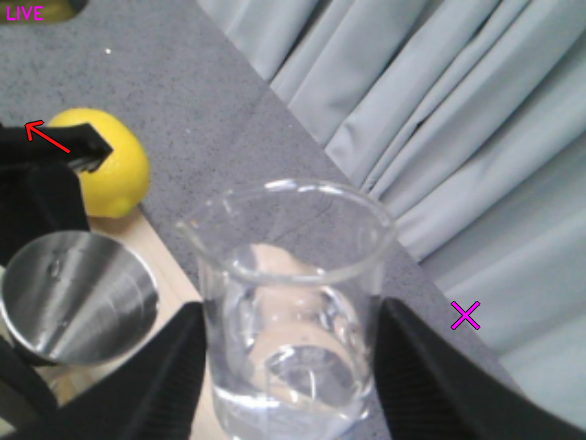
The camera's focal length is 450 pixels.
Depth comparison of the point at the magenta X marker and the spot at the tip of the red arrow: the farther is the point at the magenta X marker.
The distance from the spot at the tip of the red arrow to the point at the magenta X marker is 52 cm.
